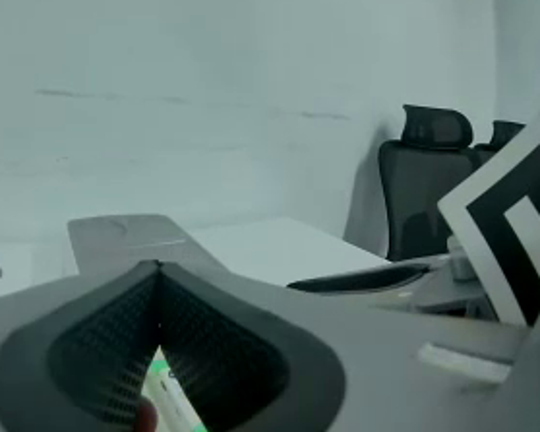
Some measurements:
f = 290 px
Q1. For this image, is the camera closer to the spot at pixel (264, 202) or not, when compared with the spot at pixel (318, 165)? Return a boolean.
A1. True

Q2. What is the depth value of the spot at pixel (300, 138), in inches?
A2. The estimated depth of the spot at pixel (300, 138) from the camera is 37.0 inches.

Q3. Need the closer of the spot at pixel (235, 142) and the spot at pixel (190, 97) to the camera.
A3. Comparing the spot at pixel (235, 142) and the spot at pixel (190, 97), the smaller distance from the camera belongs to the spot at pixel (190, 97).

Q4. The spot at pixel (378, 204) or the spot at pixel (14, 204): which one is farther away from the camera?
A4. Of the spot at pixel (378, 204) and the spot at pixel (14, 204), the one farther from the camera is the spot at pixel (378, 204).

